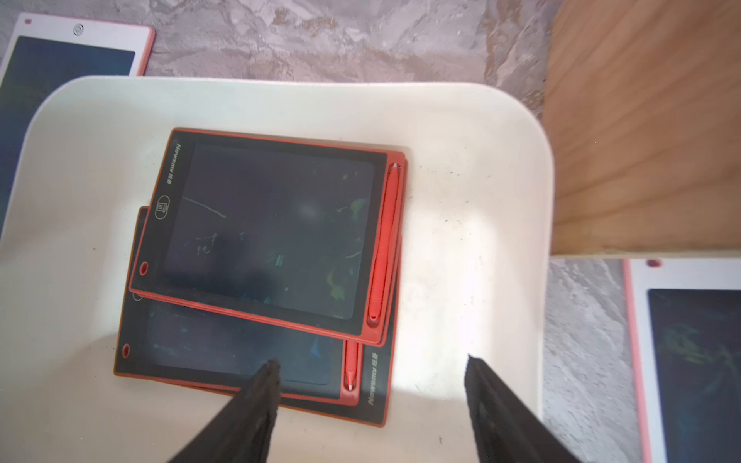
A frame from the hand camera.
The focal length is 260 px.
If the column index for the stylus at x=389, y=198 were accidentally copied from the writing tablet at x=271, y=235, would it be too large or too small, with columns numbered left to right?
Too small
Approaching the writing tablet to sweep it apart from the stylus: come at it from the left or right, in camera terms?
Right
